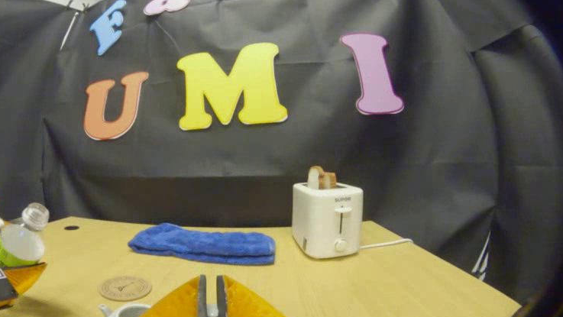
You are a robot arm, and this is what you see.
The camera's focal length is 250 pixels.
Input: Point (x=134, y=230) or point (x=156, y=143), farther from camera?
Output: point (x=156, y=143)
Input: Point (x=207, y=195) or point (x=413, y=251), farther from camera?
Output: point (x=207, y=195)
Input: Point (x=370, y=106) or point (x=293, y=257), farther from camera?
Output: point (x=370, y=106)
Input: Let me know whether point (x=335, y=85) is farther from the camera than 1.5 m. Return a boolean.
Output: false
